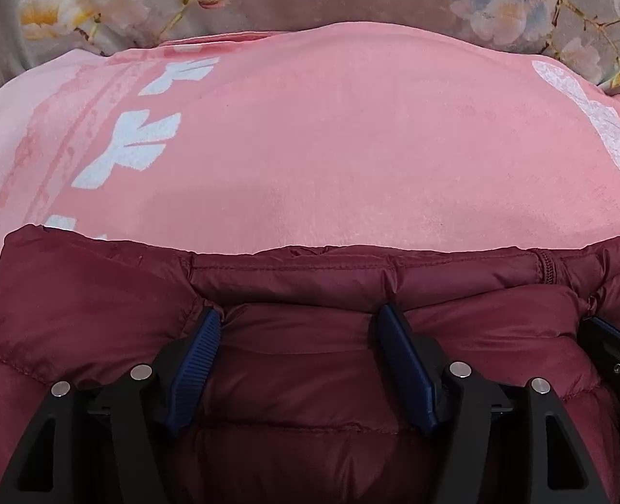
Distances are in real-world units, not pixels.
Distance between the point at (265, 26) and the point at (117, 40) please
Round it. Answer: 25 cm
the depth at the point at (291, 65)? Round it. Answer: 28 cm
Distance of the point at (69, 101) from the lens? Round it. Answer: 24 cm
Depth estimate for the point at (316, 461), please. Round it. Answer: 8 cm
